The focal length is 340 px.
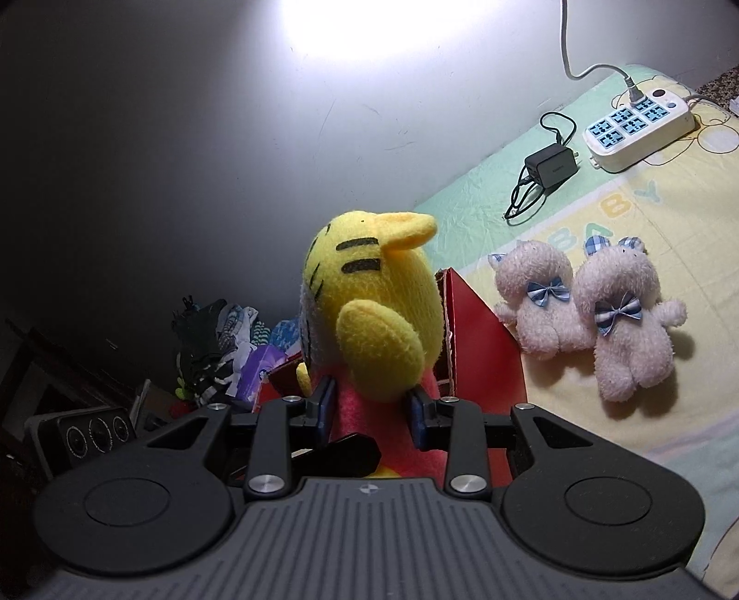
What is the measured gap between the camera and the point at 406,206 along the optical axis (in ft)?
2.379

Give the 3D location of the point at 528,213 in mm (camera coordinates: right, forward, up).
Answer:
(219, 435, 119)

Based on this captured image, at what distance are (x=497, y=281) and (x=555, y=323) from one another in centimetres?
7.1

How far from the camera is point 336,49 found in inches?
19.54

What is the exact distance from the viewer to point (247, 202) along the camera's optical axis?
767 millimetres

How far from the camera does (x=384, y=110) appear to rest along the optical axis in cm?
57.8

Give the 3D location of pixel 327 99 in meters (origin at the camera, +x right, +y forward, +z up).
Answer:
(-0.083, 0.572, 0.380)

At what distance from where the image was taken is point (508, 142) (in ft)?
1.909

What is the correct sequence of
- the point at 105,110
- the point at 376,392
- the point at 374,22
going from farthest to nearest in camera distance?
the point at 105,110
the point at 374,22
the point at 376,392

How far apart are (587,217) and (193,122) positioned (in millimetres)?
765

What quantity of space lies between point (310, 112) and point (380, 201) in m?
0.244

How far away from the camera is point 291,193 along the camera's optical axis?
73.5 cm

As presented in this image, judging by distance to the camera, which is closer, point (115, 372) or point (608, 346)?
point (608, 346)

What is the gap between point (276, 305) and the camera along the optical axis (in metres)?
1.020

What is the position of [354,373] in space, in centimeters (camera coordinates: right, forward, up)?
(-0.6, 11.8, -2.6)

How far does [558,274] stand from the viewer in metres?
0.288

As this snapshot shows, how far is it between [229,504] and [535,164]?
0.476 metres

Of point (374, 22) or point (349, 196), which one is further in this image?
point (349, 196)

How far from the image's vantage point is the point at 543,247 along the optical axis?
29.3 centimetres

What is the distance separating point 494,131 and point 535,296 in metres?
0.436

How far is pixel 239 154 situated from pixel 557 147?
2.044ft

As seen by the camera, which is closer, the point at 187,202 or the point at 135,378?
the point at 187,202

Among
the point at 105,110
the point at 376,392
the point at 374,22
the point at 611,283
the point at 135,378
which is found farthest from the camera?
the point at 135,378
